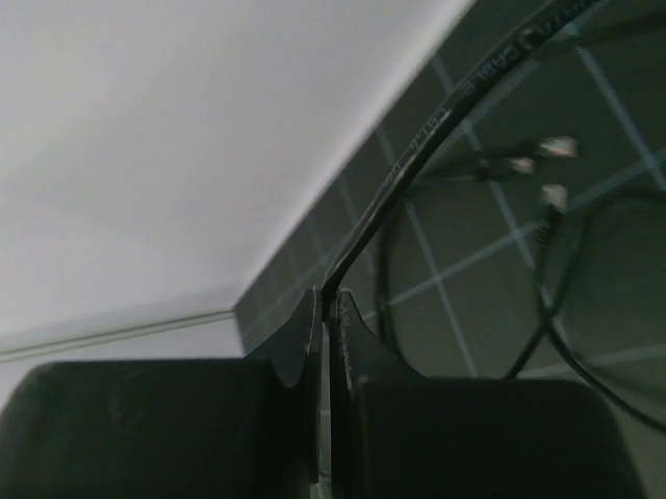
Distance from camera to the surface at (16, 322): does it exceed 400 millimeters? Answer in JSON.
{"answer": true}

Camera distance of the surface at (446, 270), in mm? Answer in JSON.
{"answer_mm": 416}

Which one is farther, camera-wise: the surface at (179, 200) or the surface at (595, 52)? Answer in JSON.
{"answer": "surface at (179, 200)"}

Checking: how far is the surface at (624, 420) from my camera right now, in mm? Answer in JSON.
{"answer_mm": 281}

